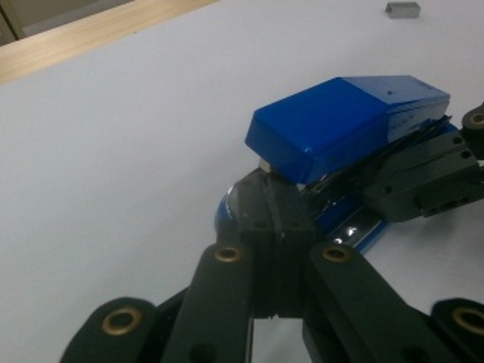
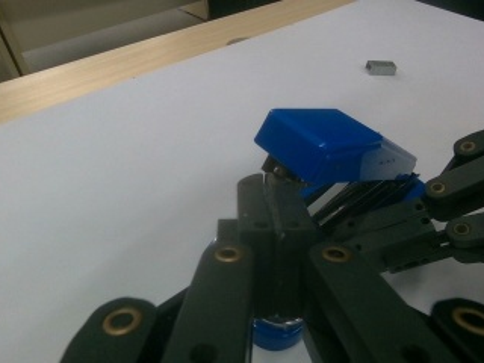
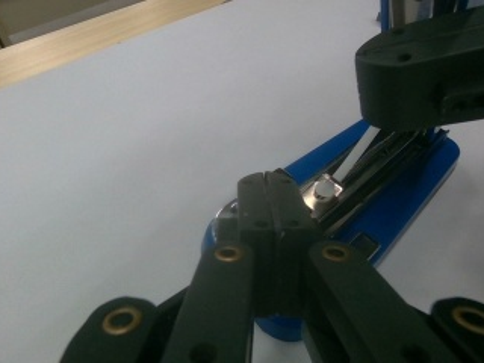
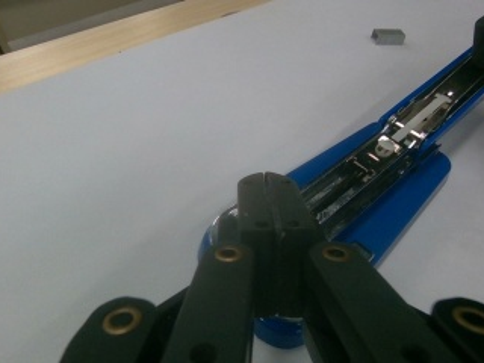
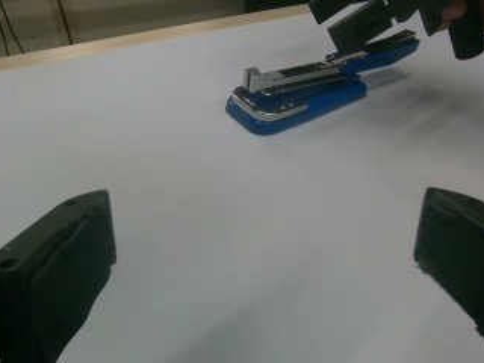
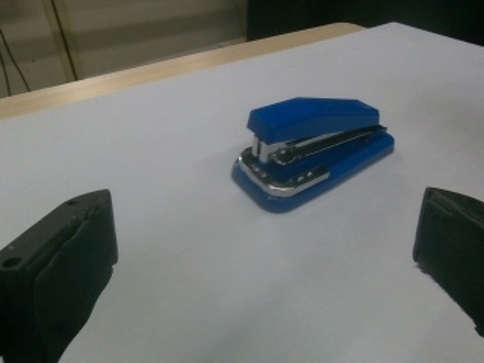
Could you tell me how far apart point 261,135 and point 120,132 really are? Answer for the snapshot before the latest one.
0.111 m
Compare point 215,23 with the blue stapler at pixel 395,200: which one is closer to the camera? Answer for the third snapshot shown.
The blue stapler at pixel 395,200
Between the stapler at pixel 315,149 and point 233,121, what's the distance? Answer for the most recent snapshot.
0.099 m
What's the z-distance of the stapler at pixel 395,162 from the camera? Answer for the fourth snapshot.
0.144 m
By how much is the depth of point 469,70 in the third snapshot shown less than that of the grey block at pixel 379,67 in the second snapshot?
0.220 m
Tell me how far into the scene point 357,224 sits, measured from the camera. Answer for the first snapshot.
0.131 m
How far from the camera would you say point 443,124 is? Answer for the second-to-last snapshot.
0.288 m
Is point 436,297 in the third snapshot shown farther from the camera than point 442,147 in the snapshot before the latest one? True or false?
False
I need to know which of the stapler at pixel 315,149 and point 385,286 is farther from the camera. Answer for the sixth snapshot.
The stapler at pixel 315,149
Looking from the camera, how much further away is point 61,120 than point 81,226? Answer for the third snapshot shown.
0.044 m
